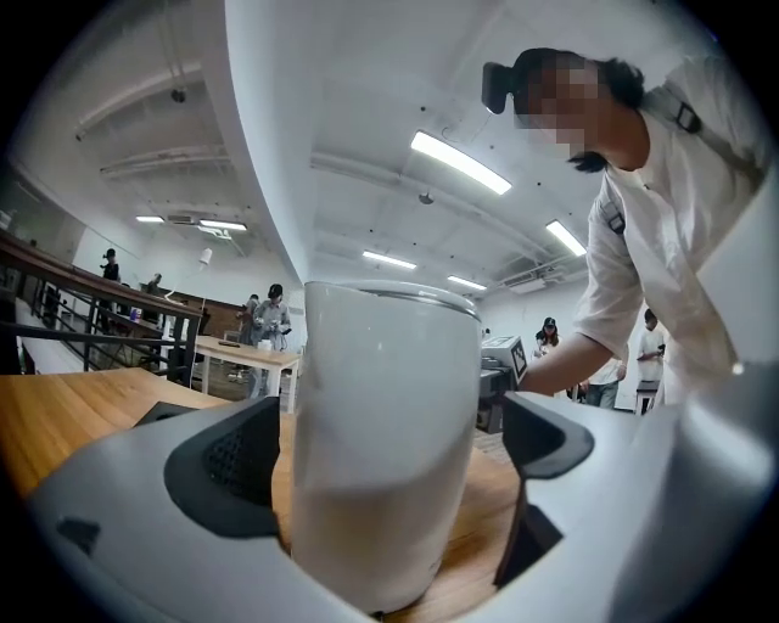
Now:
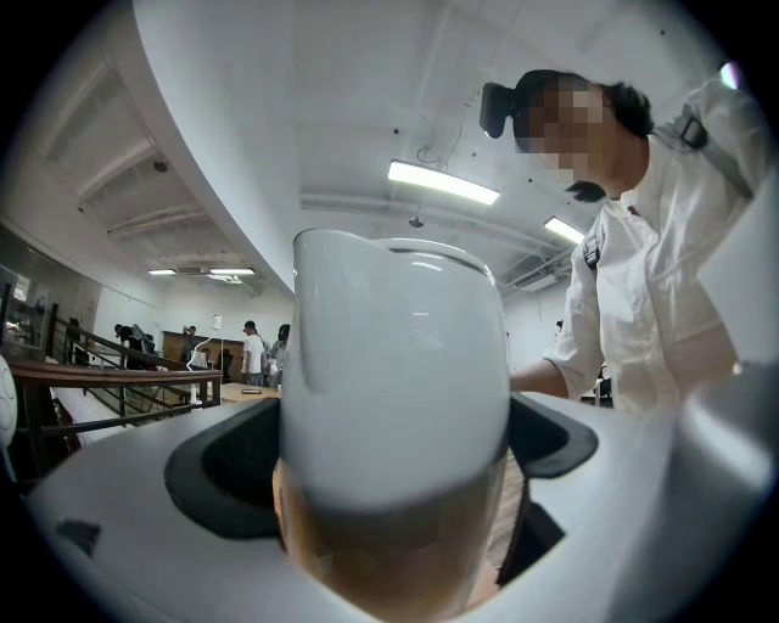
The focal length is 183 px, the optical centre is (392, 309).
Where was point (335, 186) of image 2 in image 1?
[349, 150]
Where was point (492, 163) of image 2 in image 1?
[507, 160]
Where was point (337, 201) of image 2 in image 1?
[349, 165]
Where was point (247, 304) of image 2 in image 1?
[232, 264]
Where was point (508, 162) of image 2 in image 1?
[521, 162]
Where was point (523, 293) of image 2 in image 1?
[511, 294]
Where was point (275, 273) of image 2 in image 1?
[274, 223]
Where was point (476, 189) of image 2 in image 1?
[490, 175]
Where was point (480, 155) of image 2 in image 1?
[497, 148]
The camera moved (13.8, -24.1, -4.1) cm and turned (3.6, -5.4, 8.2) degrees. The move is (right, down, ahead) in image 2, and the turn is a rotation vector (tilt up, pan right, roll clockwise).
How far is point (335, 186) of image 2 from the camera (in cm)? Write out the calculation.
Match in image 1: (349, 150)
Lens distortion: too large to triangulate
Estimated depth ≈ 246.9 cm
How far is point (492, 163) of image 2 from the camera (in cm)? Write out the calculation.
Match in image 1: (507, 160)
Lens distortion: too large to triangulate
Estimated depth ≈ 201.1 cm
